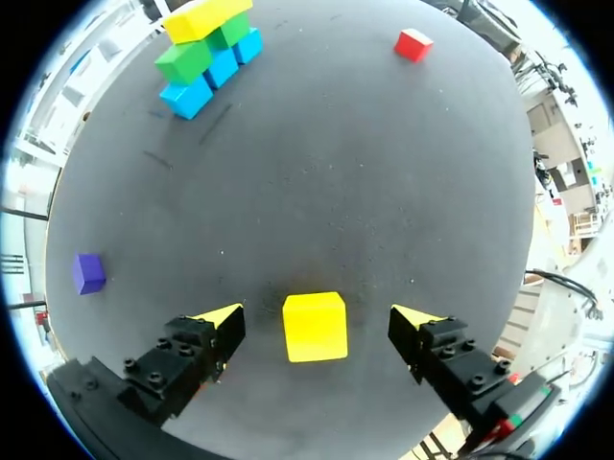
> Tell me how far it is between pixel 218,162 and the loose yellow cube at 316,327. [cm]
12.1 centimetres
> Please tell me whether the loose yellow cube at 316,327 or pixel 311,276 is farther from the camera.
pixel 311,276
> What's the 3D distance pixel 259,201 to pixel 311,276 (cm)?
5.6 centimetres
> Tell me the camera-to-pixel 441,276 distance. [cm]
12.4 centimetres
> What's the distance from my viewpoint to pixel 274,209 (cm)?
12.2 centimetres
